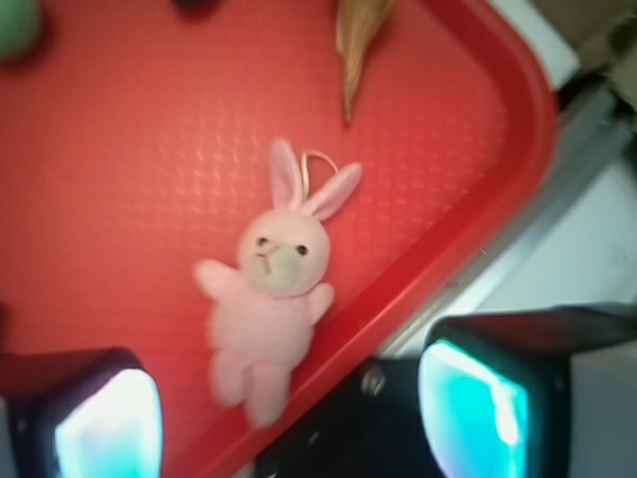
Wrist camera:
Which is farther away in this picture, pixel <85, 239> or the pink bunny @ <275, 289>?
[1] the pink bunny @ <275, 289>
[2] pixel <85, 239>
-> 2
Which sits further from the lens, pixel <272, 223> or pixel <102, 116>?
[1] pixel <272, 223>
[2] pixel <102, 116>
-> 2
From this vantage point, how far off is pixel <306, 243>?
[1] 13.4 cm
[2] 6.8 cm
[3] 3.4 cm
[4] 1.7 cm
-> 1
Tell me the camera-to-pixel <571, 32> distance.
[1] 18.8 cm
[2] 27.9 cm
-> 1
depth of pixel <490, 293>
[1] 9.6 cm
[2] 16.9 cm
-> 2
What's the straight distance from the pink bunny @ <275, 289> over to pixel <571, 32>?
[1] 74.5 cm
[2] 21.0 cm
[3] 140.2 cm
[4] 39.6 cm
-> 2
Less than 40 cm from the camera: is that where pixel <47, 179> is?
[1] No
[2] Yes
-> 2
